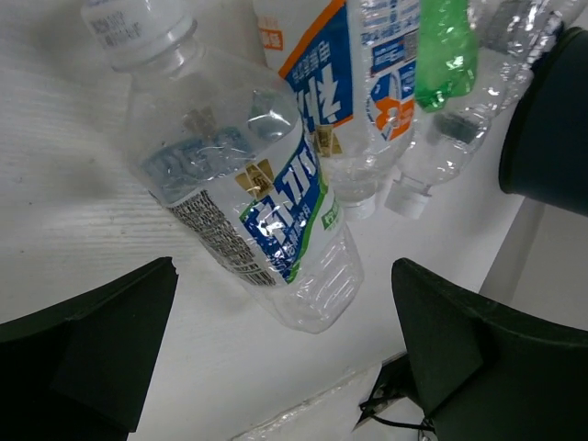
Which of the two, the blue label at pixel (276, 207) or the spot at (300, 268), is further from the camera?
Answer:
The spot at (300, 268).
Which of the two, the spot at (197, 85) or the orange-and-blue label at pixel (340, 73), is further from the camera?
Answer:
The orange-and-blue label at pixel (340, 73).
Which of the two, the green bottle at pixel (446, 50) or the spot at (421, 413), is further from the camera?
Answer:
The spot at (421, 413).
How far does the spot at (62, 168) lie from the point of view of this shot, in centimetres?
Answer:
About 14.8 cm.
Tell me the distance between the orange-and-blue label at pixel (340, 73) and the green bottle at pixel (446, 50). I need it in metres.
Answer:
About 0.085 m.
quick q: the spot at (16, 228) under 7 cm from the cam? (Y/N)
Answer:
N.
